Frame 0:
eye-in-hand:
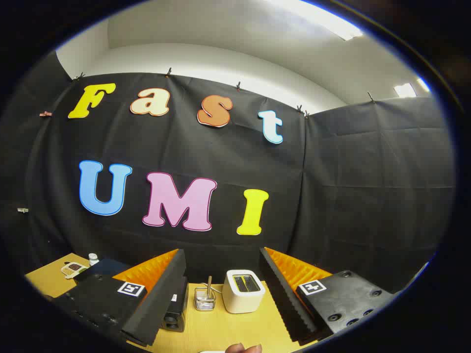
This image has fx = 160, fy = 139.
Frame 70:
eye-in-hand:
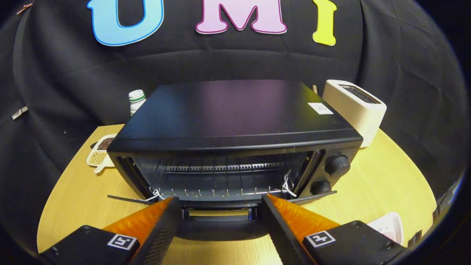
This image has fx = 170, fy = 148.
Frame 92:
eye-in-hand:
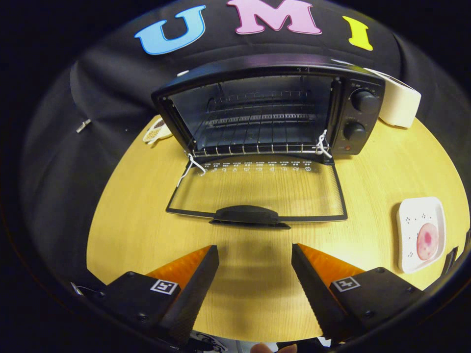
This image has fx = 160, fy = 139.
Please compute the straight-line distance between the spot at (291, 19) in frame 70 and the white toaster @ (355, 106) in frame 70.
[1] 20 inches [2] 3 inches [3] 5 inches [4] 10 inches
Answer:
1
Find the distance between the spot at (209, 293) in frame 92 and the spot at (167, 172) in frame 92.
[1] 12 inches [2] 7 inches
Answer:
1
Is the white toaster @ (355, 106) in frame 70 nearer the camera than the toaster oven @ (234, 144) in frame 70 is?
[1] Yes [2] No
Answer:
2
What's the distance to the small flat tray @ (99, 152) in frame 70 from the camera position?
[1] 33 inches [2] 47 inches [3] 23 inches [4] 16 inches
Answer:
4
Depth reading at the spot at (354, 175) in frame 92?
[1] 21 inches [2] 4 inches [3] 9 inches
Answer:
3
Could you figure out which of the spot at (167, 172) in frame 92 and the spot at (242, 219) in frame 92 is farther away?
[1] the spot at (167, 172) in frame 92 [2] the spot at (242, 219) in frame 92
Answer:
1
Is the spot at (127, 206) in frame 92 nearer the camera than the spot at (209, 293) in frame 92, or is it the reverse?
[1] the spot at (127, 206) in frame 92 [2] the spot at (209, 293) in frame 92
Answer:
2
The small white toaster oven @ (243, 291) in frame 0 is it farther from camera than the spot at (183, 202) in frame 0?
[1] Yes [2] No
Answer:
2
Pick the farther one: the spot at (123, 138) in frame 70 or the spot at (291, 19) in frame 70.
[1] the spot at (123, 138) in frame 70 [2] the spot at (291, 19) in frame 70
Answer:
2
